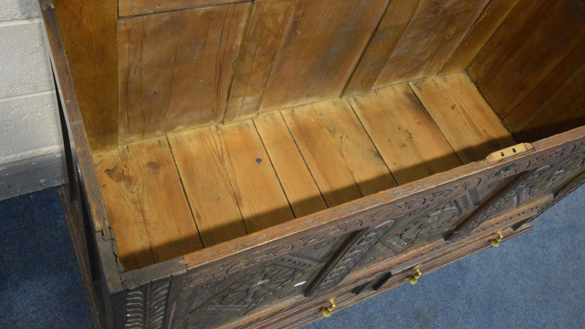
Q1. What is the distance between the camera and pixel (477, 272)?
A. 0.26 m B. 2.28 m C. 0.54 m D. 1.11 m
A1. B. 2.28 m

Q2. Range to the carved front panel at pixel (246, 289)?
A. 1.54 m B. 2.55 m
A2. A. 1.54 m

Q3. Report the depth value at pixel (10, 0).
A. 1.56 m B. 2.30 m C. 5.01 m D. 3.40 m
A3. A. 1.56 m

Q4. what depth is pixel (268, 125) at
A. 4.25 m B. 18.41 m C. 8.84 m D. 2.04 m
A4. D. 2.04 m

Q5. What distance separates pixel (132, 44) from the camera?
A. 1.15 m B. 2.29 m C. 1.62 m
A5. C. 1.62 m

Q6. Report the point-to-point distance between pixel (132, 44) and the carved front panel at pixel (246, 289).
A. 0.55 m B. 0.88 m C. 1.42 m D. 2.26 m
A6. A. 0.55 m

